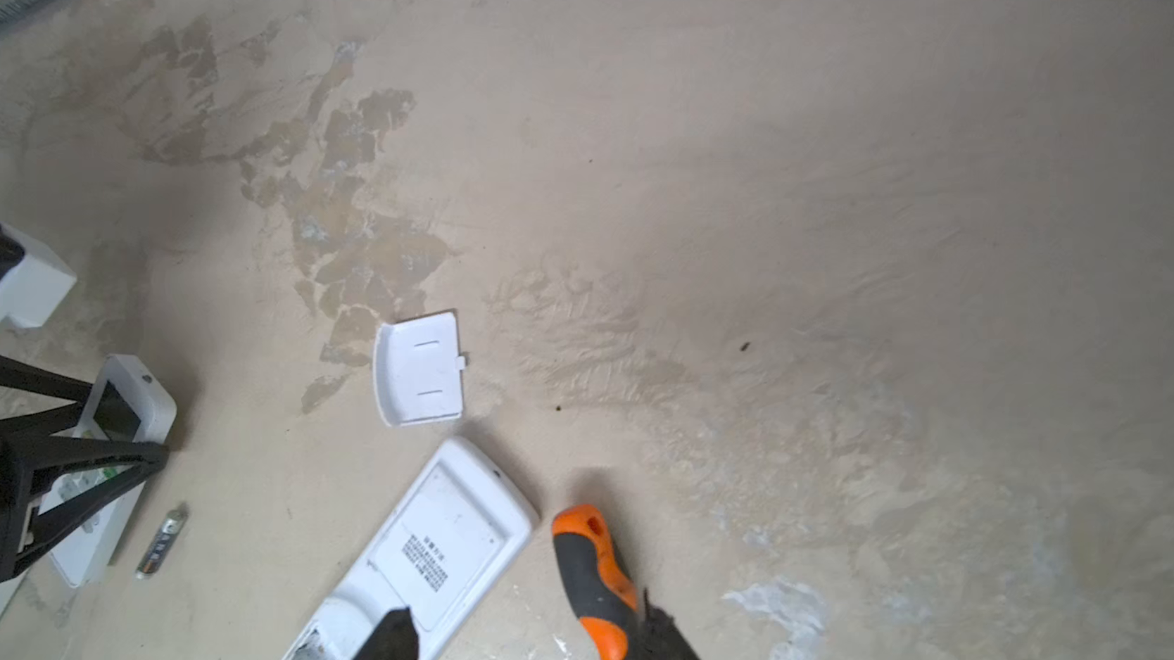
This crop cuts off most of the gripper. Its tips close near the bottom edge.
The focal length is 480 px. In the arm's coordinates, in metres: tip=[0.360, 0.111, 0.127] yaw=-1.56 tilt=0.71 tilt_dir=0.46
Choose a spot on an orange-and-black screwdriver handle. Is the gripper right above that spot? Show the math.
Orange-and-black screwdriver handle: at (604, 599)
Where the gripper would land: (605, 554)
Offset right in the image ≈ 0.000 m
Offset up in the image ≈ -0.014 m
Image right, in the arm's axes = (cos(yaw), sin(yaw)) = (cos(-1.56), sin(-1.56)) = (0.011, -1.000)
Image up, in the arm's axes = (-sin(yaw), cos(yaw)) = (1.000, 0.011)
Move = offset right × image right + offset up × image up = 0.000 × (0.011, -1.000) + (-0.014) × (1.000, 0.011) = (-0.014, 0.000) m
Goal = tip + move = (0.360, 0.111) + (-0.014, 0.000) = (0.346, 0.111) m
Length of the move = √((-0.014)² + 0.000²) = 0.014 m
Lined up (within 0.02 m)? 0.014 < 0.02, so yes
